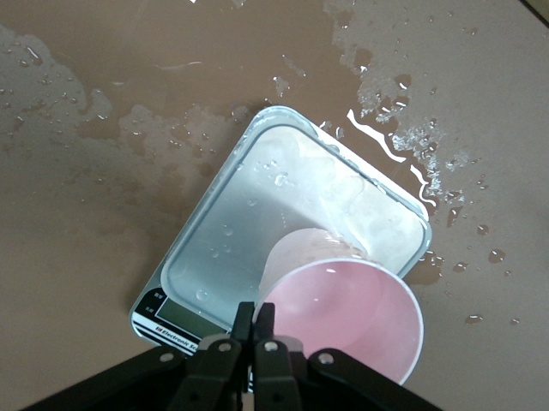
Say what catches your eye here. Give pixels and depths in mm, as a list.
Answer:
- cup (343,312): 212 mm
- scale tray (256,214): 211 mm

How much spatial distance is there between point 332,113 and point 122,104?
0.144 metres

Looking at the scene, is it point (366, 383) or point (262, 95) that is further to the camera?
point (262, 95)

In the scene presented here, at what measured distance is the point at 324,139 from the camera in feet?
0.695

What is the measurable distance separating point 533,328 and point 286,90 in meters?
0.300

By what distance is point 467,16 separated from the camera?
22.0 cm

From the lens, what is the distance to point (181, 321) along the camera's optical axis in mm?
249

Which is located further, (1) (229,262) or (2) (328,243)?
(1) (229,262)

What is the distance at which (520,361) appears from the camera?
1.002ft

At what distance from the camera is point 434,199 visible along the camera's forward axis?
25.6 cm

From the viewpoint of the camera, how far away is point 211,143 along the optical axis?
23.5cm

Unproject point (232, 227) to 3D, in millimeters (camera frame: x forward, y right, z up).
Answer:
(213, -28, -12)

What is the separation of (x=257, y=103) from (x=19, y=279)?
22.8 centimetres

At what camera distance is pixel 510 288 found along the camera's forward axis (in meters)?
0.282

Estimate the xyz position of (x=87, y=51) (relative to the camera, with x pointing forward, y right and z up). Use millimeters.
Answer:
(214, -124, 103)

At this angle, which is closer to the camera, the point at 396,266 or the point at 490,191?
the point at 396,266

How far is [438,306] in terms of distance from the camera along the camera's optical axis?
11.17 inches

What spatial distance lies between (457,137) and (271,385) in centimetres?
22.7
